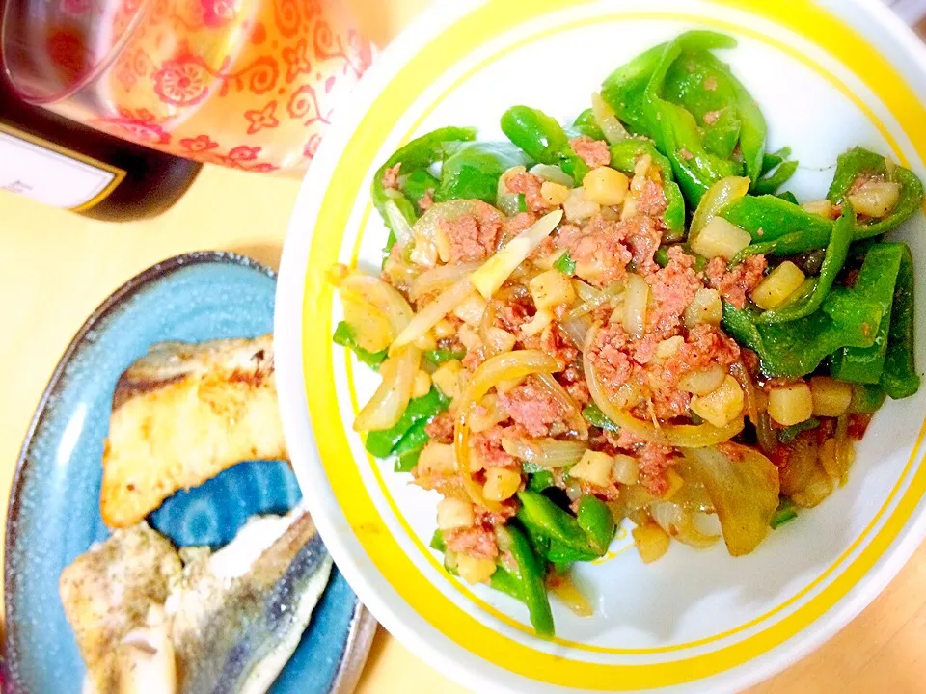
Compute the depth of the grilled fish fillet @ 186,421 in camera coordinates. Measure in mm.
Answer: 387 millimeters
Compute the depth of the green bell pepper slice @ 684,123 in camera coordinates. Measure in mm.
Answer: 294 millimeters
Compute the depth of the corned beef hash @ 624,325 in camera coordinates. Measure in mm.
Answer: 285 millimeters
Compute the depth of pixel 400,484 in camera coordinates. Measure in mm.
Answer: 322 millimeters
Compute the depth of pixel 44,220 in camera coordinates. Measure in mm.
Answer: 446 millimeters
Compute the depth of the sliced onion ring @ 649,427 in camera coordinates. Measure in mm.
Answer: 284 millimeters
